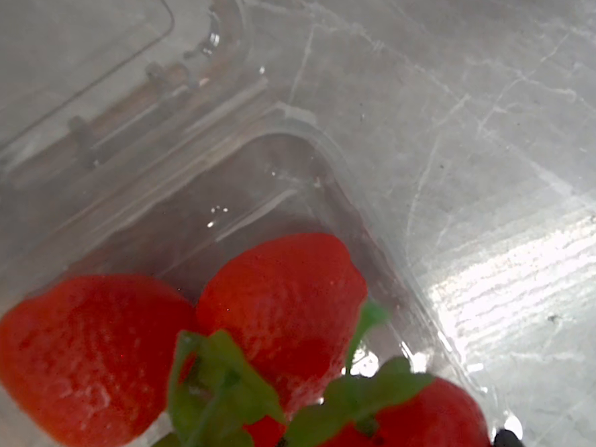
1. Identify whichever of point column 573, row 406 and point column 30, row 390 lies farther from the camera.
point column 573, row 406
2. Identify whichever of point column 249, row 412 and point column 167, row 128 lies farther from the camera.
point column 167, row 128
3. Need depth of point column 415, row 47 from the camera. In centimetres, please.
12.2 cm
4. What's the distance from my viewpoint to point column 338, row 120 (centimetres)?
12.9 cm
5. Does point column 341, row 218 fall at a range of less than 20 cm from the camera? Write 1 for yes and 0 for no.
1
6. What is the Euclidean distance between point column 30, row 390 and point column 338, row 120 (centimetres)?
9.2 cm
7. Distance between point column 249, row 412 and point column 573, row 406 please
In centimetres, please.
10.6 cm
8. How far do you reckon point column 415, row 47 is from point column 167, row 128 (centimetres)?
7.2 cm
